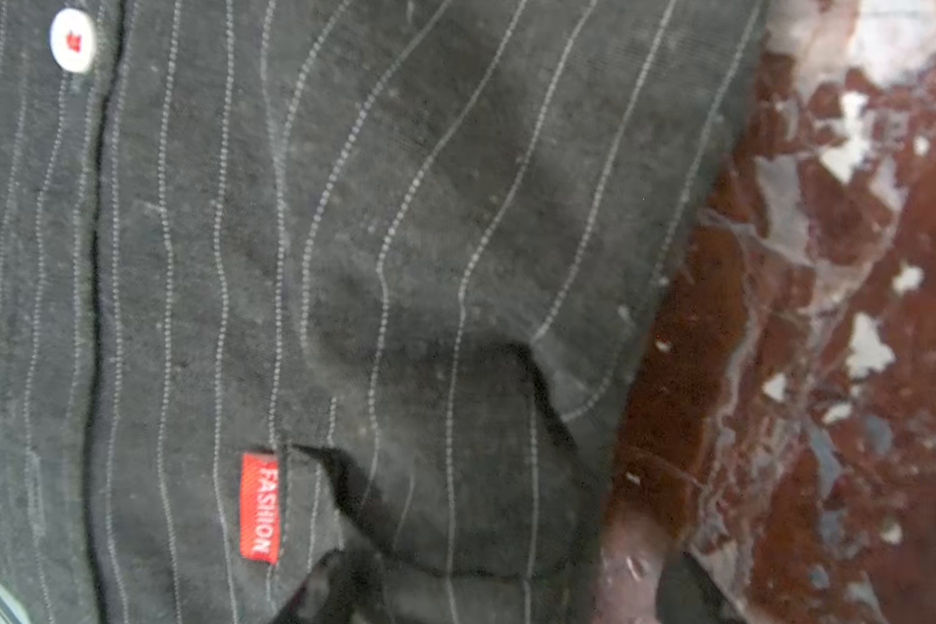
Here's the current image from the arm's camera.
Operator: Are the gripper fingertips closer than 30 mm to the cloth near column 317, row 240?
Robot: No
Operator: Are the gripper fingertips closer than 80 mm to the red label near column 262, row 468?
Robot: Yes
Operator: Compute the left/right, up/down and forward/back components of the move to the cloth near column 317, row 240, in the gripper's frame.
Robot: 28 mm left; 49 mm up; 21 mm forward
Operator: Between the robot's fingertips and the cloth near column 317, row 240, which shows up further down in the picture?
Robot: The robot's fingertips
